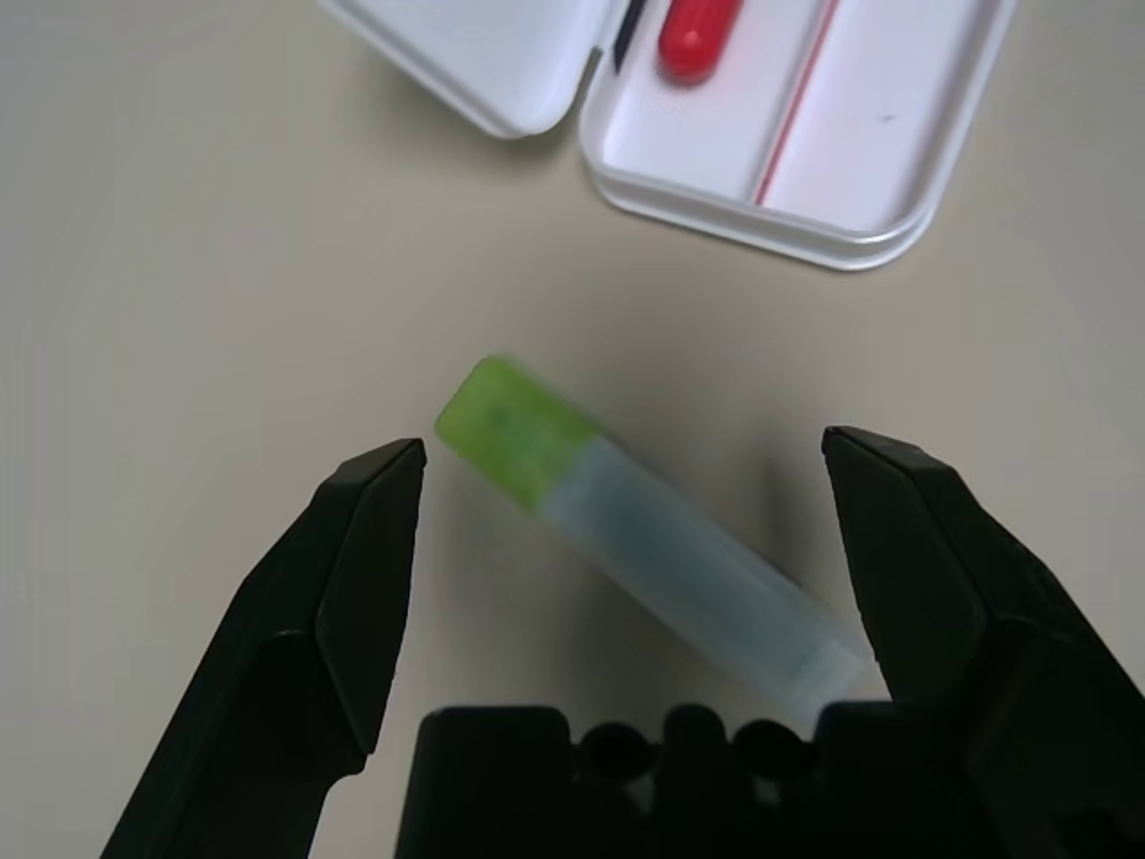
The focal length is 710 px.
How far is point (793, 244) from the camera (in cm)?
17.0
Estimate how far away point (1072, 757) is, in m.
0.07
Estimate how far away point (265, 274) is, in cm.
20.5
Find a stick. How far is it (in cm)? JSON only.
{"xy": [627, 535], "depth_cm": 16.5}
